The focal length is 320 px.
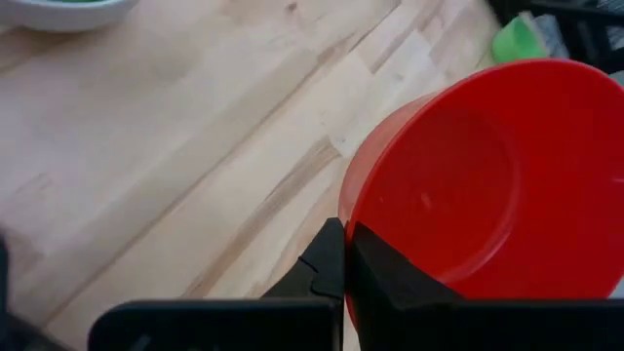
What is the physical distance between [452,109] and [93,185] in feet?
0.772

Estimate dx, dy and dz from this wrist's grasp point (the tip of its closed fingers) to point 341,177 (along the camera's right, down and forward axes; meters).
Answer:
(0.018, -0.020, 0.231)

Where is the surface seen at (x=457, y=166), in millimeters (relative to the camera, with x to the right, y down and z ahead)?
(66, -6, 146)

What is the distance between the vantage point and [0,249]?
0.189 metres

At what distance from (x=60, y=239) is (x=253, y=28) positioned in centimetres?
23.9

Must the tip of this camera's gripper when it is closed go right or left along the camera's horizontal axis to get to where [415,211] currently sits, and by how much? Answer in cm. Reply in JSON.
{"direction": "right", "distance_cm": 3.6}

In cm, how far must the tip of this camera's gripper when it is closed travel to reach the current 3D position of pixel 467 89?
7.4

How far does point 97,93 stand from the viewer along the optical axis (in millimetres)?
230

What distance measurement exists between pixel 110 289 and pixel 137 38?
0.630 ft

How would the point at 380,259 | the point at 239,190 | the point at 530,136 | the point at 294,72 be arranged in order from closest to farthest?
the point at 380,259 < the point at 530,136 < the point at 239,190 < the point at 294,72

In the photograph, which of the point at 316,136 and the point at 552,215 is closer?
the point at 552,215

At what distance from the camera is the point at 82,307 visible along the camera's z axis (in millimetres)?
208

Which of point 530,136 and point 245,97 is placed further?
point 245,97

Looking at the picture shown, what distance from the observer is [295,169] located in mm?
312

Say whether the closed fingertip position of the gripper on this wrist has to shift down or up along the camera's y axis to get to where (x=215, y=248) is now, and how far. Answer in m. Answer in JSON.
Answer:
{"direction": "down", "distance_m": 0.038}

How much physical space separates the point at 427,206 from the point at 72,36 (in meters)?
0.268

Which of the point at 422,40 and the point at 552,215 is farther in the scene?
the point at 422,40

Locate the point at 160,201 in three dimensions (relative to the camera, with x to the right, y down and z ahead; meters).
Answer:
(-0.119, 0.018, 0.243)

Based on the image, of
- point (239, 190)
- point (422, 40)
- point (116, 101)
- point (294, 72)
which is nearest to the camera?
point (116, 101)

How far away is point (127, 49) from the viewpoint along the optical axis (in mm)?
245

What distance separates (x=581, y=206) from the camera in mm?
142

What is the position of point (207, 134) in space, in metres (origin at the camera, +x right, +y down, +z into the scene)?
(-0.092, -0.038, 0.270)

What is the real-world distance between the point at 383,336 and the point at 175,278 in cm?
21.9

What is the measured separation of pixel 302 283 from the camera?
0.064 meters

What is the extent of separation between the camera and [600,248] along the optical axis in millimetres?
137

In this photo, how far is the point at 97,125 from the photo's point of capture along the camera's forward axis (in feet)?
0.746

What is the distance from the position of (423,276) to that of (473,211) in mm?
102
